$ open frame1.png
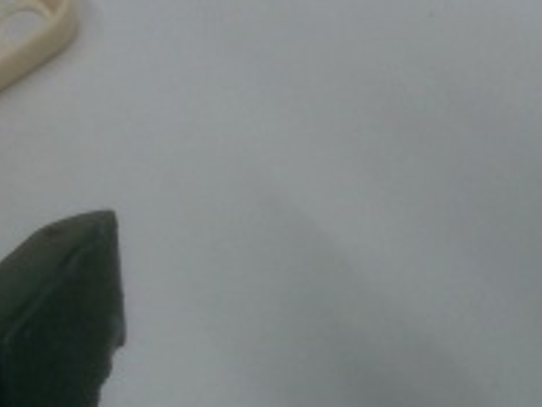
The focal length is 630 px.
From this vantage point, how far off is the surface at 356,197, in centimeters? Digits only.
18
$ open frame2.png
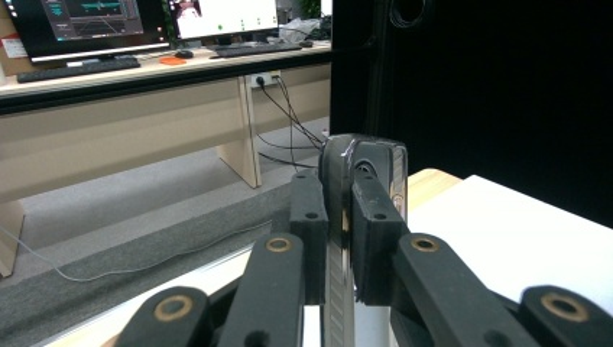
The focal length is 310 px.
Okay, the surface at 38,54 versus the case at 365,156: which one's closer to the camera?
case at 365,156
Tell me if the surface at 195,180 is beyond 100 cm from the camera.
yes
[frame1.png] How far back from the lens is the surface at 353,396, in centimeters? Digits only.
16
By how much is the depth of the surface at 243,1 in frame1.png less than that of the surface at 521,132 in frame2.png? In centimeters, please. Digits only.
80
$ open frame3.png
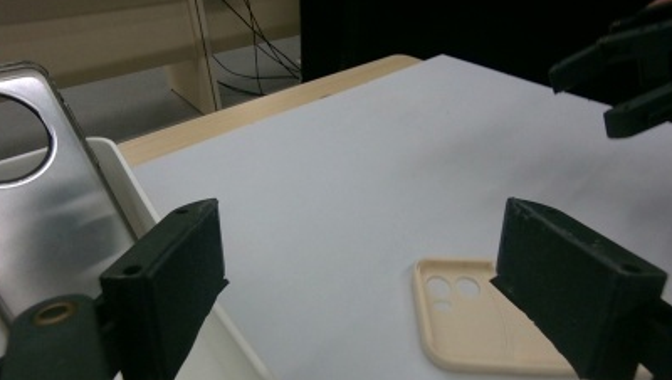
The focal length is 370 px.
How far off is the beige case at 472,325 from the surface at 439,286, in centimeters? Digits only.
4
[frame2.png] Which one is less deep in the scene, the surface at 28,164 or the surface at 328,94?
surface at 28,164
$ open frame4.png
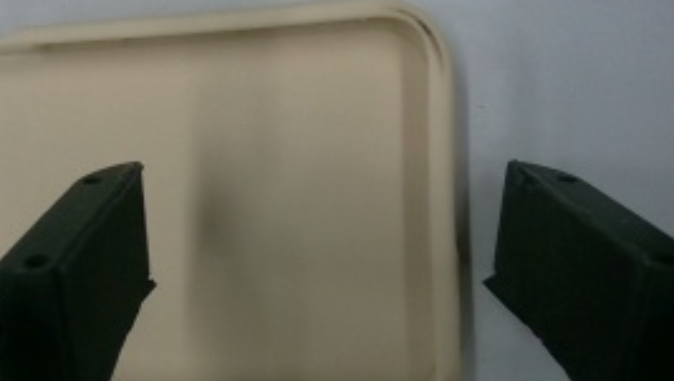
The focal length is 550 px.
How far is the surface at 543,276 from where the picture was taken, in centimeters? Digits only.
8
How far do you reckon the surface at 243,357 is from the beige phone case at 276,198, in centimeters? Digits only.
3
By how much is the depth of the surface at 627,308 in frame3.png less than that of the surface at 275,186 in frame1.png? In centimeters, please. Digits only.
12
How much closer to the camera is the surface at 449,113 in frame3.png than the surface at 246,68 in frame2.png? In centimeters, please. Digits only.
62
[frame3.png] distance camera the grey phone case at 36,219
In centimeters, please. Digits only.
21
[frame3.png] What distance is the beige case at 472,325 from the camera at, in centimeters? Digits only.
24
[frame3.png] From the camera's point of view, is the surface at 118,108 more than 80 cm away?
yes
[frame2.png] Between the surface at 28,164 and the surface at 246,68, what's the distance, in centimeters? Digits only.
97
